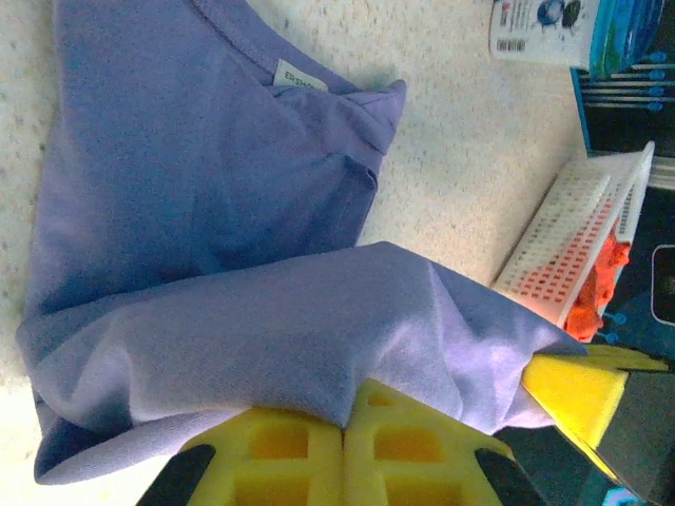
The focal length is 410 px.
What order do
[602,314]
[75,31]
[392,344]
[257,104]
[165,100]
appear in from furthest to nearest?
[602,314] > [257,104] > [165,100] > [75,31] > [392,344]

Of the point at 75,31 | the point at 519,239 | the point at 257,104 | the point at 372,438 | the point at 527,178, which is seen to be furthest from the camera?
the point at 519,239

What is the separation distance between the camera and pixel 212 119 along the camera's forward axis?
0.615ft

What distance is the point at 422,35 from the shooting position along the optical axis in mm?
302

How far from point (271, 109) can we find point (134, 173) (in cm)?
7.7

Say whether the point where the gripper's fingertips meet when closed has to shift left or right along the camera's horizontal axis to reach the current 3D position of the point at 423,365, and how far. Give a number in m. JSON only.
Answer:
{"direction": "right", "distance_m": 0.021}

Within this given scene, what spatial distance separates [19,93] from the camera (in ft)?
0.48

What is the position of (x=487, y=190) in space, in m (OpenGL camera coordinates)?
(0.169, 0.070, -0.461)

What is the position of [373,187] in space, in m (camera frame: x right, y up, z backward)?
(0.024, 0.043, -0.271)

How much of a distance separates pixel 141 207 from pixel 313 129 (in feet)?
0.34

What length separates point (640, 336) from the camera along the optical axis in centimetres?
68.6

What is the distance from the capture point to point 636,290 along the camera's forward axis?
2.325 feet

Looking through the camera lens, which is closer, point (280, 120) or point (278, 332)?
point (278, 332)

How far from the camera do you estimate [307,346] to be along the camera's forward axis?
0.08 metres

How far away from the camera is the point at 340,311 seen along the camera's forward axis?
0.307 feet

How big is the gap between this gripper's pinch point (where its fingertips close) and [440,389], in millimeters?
33

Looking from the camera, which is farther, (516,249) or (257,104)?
(516,249)

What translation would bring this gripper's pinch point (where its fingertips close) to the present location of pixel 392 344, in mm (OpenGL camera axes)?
(11, 13, -1)

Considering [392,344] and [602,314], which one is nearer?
[392,344]

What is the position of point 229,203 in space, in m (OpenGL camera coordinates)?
(-0.054, 0.024, -0.203)

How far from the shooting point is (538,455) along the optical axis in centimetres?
71.8

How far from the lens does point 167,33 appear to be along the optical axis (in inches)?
6.53

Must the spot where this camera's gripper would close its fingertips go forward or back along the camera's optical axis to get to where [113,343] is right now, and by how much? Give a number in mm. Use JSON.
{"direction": "forward", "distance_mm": 24}

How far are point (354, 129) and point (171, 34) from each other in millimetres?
111

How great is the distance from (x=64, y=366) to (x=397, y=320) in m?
0.12

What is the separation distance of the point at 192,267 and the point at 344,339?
5.23 inches

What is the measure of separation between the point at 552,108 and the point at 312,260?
533 mm
